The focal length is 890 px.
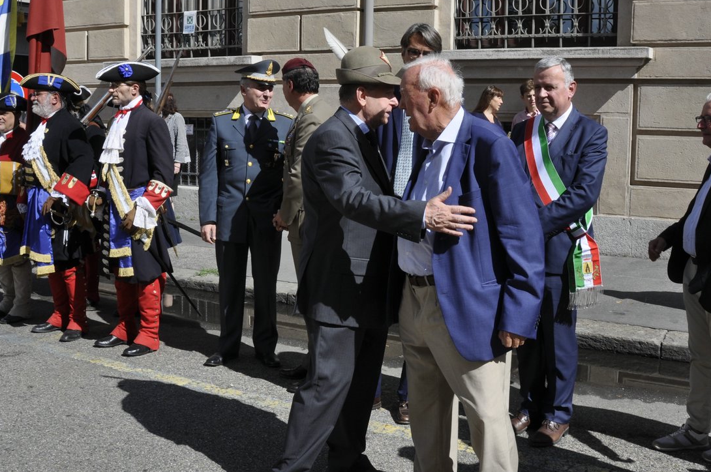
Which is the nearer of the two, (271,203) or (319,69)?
(271,203)

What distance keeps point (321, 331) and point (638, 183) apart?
6.55m

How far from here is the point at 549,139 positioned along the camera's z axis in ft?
15.6

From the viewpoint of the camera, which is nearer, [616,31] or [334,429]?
[334,429]

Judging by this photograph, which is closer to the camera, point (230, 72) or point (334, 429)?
point (334, 429)

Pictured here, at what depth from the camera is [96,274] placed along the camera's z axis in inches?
301

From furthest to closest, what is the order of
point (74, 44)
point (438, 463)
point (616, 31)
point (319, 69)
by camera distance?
point (74, 44)
point (319, 69)
point (616, 31)
point (438, 463)

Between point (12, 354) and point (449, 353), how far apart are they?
154 inches

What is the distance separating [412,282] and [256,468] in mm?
1321

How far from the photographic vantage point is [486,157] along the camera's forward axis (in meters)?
3.34

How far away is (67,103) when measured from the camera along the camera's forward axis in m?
6.96

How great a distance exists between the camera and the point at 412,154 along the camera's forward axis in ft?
13.0

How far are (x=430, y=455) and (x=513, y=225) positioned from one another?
3.48 ft

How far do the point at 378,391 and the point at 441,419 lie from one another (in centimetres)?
134

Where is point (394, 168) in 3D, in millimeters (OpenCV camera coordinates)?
(193, -336, 4408)

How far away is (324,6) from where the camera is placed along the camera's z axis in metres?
11.4

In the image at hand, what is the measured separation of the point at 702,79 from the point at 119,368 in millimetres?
6442

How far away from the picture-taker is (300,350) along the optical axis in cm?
653

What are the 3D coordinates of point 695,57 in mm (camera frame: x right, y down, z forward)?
(3486, -1828, 8984)

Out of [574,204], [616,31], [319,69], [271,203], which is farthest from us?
[319,69]

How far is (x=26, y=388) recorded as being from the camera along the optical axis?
5.41 metres

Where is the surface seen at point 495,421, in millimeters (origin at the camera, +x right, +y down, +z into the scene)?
(532, 705, 3384)

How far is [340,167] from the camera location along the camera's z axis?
3678 mm
